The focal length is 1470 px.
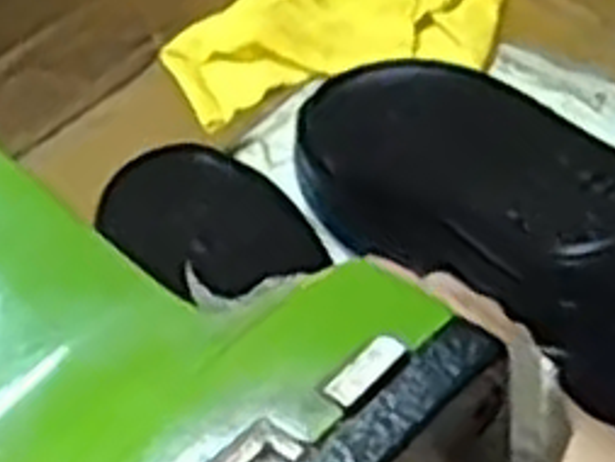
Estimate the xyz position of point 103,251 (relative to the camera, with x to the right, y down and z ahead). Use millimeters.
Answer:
(-41, 4, 297)

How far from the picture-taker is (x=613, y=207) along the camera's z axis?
2.124 feet

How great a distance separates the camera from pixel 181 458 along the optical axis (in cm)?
22.5

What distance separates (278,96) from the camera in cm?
90.1

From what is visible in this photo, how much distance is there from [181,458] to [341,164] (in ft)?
1.83

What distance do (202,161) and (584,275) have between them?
0.26 metres

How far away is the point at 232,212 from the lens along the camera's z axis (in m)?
0.77

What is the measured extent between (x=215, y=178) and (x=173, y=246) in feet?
0.18

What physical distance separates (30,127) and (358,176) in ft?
0.76

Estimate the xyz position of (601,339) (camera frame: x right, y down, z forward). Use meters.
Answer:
(0.125, 0.046, 0.623)

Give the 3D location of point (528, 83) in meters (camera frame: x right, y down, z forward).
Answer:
(0.136, -0.091, 0.900)

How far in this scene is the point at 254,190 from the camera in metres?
0.79

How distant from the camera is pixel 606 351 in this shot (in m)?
0.63

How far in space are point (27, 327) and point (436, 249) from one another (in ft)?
1.42

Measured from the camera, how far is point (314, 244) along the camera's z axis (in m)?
0.77

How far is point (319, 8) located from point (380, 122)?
19.8cm

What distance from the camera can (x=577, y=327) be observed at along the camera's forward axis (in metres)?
0.62

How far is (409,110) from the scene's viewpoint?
78.6 centimetres
